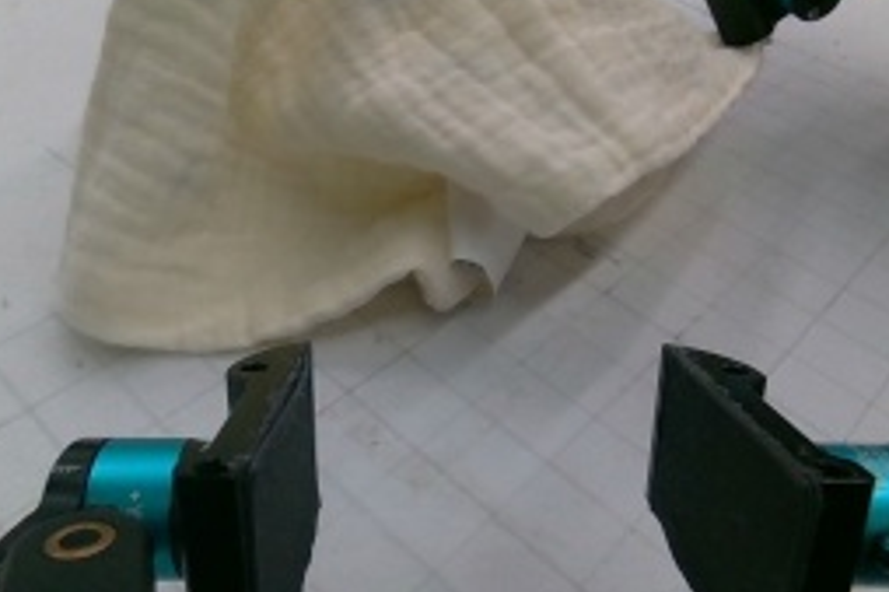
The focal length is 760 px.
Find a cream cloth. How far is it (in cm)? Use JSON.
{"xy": [372, 110], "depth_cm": 17.4}
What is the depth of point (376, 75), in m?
0.174
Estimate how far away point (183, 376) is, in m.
0.190
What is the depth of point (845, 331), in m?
0.220
